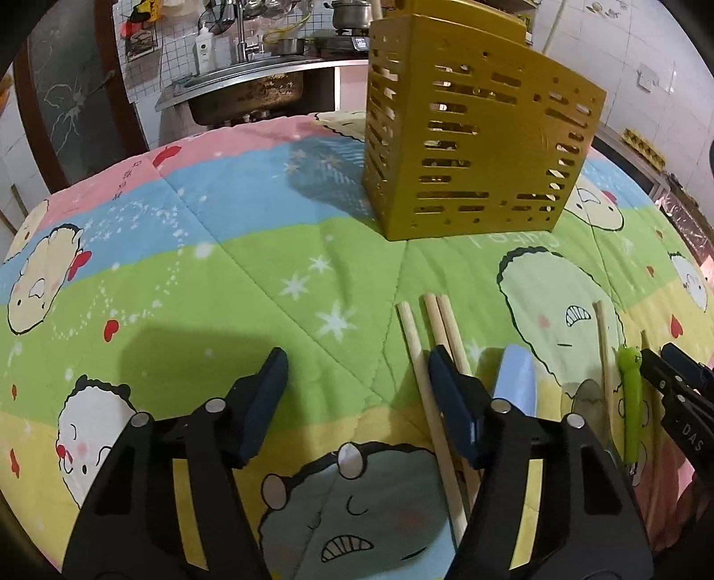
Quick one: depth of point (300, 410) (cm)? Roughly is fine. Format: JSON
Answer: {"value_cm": 11}
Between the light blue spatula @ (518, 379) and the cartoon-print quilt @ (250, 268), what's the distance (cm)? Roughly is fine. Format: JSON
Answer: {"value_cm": 15}
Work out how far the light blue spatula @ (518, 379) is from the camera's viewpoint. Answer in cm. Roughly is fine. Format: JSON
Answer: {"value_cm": 10}
